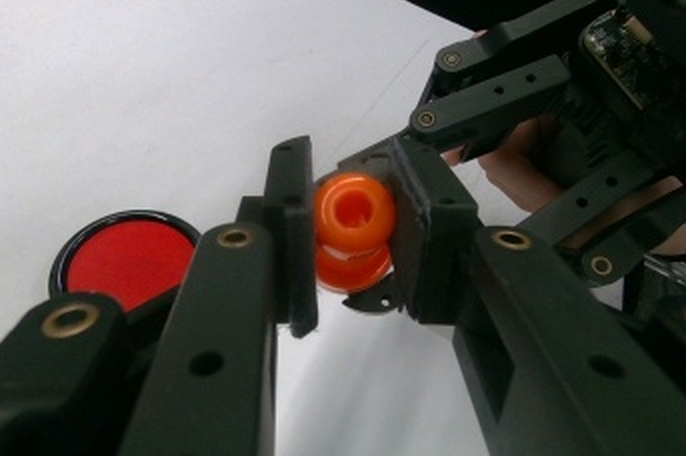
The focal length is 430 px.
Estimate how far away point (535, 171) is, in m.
0.169
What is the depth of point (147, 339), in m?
0.072
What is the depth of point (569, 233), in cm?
11.4
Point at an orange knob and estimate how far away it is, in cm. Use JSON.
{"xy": [353, 201], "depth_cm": 10.3}
